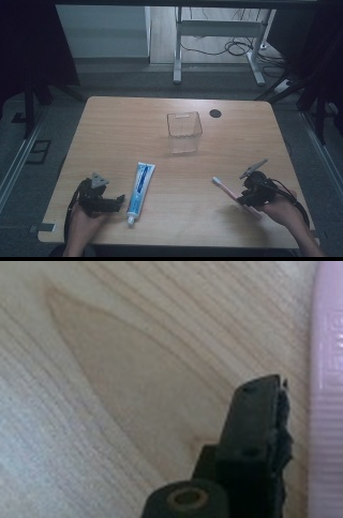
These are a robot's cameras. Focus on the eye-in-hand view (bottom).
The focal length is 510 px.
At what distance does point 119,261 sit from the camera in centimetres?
14.4

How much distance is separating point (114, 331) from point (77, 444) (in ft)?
0.105

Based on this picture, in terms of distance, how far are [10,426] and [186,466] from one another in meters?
0.050

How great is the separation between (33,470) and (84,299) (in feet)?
0.158

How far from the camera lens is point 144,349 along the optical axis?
0.463ft

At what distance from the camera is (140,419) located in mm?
141

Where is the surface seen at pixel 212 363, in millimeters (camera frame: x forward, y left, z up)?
(136, -11, 7)

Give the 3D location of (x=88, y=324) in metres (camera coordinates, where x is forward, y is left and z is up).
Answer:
(0.146, 0.021, 0.018)

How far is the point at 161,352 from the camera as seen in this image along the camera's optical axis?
0.458 feet

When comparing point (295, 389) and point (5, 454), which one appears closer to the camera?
point (295, 389)

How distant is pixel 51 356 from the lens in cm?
14.8

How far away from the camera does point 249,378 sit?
0.435ft

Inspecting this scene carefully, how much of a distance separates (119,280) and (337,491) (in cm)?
8.1

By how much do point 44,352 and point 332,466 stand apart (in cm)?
8.3

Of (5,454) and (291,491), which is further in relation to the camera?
(5,454)

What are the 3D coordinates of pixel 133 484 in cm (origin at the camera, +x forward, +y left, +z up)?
(14.0, 0.9, -2.5)

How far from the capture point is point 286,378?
0.425 feet

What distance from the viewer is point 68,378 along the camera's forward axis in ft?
0.482

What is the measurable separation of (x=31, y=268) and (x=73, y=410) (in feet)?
0.134

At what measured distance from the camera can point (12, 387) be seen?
0.496 feet
